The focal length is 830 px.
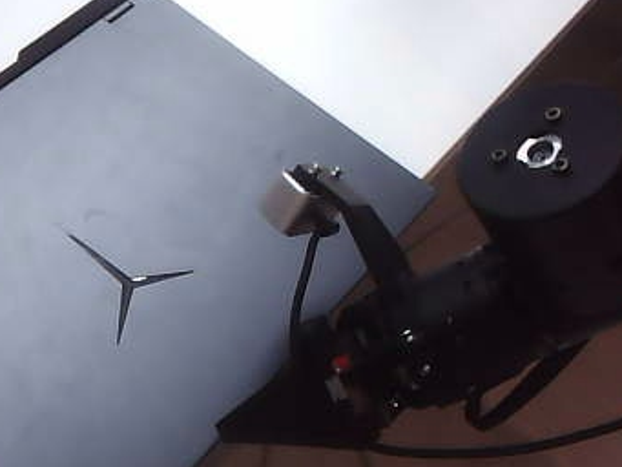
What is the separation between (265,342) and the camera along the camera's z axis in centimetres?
45.5

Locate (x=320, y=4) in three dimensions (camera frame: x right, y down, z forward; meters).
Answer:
(0.006, -0.170, 0.632)

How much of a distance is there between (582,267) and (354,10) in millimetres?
366

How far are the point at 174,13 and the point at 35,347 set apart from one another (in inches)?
10.32

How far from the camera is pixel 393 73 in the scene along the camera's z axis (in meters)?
0.605

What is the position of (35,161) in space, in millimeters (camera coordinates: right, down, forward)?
(-165, -43, 489)

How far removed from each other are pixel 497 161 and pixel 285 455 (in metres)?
0.961

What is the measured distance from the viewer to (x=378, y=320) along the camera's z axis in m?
0.376

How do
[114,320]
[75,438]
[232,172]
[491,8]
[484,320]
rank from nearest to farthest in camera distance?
[484,320]
[75,438]
[114,320]
[232,172]
[491,8]

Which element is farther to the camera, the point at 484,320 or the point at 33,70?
the point at 33,70

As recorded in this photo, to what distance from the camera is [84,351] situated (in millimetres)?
432

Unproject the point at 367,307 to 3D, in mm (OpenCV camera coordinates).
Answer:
(26, 34, 385)

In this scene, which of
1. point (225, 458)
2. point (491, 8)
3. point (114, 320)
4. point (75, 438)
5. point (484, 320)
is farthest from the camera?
point (225, 458)

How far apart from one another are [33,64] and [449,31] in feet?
0.998

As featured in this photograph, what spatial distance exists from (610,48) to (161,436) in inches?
63.55

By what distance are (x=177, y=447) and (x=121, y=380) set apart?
0.156 feet

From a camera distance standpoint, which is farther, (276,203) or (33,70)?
(33,70)

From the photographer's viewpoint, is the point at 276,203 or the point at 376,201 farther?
the point at 376,201

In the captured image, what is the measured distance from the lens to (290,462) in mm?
1203

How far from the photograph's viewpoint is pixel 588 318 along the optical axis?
351 millimetres

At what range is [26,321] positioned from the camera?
433mm

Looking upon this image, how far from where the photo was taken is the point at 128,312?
1.473ft

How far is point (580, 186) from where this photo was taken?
0.300m
